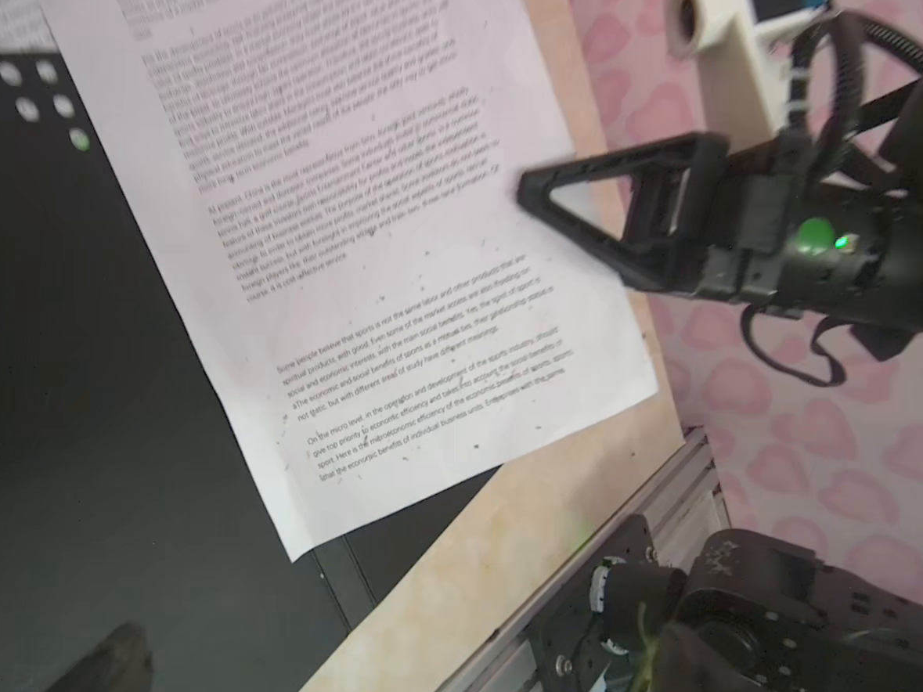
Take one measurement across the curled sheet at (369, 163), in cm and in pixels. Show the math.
Real span ≈ 20.7 cm
Opposite edges: (155, 259), (549, 84)
Apparent span = √((549 - 155)² + (259 - 84)²) = 431 px
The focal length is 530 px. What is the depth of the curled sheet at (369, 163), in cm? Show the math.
Distance = focal length · real span / apparent span = 530 · 20.7 / 431 = 25.5 cm
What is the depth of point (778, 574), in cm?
33.7
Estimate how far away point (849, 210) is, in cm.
23.0
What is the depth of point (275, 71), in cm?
25.9
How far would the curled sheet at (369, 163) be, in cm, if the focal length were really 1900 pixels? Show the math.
Distance = focal length · real span / apparent span = 1900 · 20.7 / 431 = 91.3 cm
